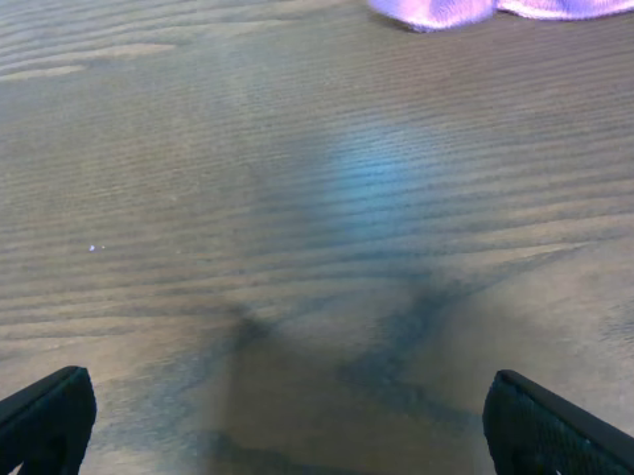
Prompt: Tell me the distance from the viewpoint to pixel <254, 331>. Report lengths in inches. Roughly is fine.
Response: Maybe 7 in.

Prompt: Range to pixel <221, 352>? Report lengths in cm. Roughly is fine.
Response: Looks like 18 cm.

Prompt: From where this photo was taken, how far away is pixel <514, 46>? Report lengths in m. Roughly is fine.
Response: Depth: 0.24 m.

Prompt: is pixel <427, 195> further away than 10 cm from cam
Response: yes

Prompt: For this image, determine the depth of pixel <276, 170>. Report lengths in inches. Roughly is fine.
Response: 8 in from the camera.

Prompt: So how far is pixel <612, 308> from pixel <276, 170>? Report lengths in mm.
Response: Roughly 153 mm.

